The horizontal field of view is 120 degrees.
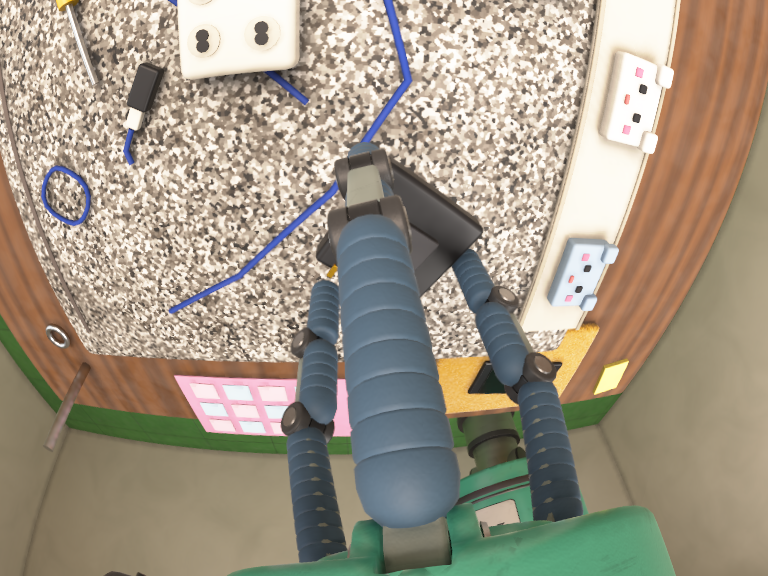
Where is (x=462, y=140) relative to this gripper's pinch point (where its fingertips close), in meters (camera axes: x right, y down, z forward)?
(0.066, -0.111, 0.120)

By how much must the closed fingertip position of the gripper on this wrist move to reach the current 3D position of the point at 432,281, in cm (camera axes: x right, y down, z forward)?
(2.4, 1.3, 1.7)

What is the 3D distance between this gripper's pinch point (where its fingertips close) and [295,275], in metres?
0.214

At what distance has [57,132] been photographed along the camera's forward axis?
0.235m

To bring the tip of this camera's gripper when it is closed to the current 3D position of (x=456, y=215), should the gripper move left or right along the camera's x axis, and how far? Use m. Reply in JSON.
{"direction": "right", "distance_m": 0.032}

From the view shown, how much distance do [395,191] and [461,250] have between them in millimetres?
47

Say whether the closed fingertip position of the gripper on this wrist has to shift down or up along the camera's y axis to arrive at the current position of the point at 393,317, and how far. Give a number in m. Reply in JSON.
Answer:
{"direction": "down", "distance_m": 0.022}

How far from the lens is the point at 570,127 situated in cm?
28.9

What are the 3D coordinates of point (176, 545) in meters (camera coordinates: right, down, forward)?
(-1.194, 1.481, 1.503)

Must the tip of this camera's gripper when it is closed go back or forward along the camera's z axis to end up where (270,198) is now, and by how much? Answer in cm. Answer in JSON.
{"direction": "forward", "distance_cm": 13.9}

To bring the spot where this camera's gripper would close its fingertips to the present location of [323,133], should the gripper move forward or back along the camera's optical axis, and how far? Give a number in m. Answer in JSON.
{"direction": "forward", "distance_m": 0.107}

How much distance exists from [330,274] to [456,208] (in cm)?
7.0

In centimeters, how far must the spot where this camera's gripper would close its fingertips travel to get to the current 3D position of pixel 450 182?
17.4

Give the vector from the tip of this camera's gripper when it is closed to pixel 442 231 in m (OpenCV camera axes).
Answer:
(0.026, -0.010, -0.001)

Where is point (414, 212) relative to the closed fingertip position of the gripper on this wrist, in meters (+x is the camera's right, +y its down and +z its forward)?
(0.012, -0.018, -0.009)

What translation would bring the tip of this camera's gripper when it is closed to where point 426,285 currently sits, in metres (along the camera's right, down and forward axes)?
(0.021, 0.016, 0.019)

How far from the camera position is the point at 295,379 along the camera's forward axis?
53.9 cm

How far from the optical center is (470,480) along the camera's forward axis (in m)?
0.685

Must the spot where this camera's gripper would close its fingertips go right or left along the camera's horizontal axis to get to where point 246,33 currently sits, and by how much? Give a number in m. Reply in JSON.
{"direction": "left", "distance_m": 0.097}

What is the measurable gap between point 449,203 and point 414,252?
2.9 cm
